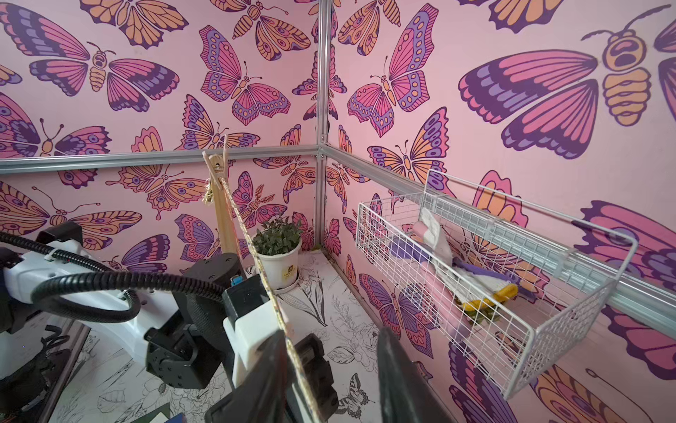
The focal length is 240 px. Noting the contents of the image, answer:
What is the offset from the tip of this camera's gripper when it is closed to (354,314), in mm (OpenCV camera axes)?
(66, 247, 616)

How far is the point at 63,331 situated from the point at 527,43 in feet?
3.659

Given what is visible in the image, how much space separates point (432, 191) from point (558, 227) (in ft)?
0.616

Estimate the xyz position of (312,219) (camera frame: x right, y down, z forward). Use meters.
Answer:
(-0.085, 0.049, 1.010)

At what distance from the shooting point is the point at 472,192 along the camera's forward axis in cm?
41.6

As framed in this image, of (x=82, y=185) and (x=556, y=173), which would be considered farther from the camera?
(x=82, y=185)

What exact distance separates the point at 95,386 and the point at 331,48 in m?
1.007

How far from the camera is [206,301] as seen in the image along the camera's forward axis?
22.5cm

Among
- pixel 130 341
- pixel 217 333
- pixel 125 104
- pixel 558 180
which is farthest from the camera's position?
pixel 125 104

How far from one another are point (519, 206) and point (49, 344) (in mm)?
1013

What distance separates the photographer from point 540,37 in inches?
12.14

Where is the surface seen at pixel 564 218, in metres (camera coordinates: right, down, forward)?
(0.305, 0.013, 0.312)

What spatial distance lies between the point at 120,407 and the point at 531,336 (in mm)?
708

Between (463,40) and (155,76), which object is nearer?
(463,40)

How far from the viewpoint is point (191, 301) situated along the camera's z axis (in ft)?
0.747

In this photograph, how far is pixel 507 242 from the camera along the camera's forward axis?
1.123ft

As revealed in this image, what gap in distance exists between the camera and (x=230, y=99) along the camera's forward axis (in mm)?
724

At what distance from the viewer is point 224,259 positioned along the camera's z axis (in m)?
0.264

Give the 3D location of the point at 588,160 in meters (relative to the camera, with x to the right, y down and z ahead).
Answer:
(0.308, -0.052, 0.285)

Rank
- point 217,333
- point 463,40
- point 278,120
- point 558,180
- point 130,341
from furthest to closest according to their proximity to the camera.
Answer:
point 278,120 → point 463,40 → point 558,180 → point 130,341 → point 217,333

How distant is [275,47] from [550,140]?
72.5cm

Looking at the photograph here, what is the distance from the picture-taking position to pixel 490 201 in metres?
0.391

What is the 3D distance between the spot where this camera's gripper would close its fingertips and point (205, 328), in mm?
201

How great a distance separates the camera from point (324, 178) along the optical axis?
93.4 cm

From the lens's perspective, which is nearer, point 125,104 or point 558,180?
point 558,180

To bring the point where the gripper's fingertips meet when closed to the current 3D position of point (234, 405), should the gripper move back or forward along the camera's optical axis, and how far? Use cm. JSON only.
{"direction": "back", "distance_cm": 3.4}

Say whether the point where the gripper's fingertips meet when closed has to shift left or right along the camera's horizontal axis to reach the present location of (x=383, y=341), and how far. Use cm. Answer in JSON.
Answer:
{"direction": "right", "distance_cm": 1.8}
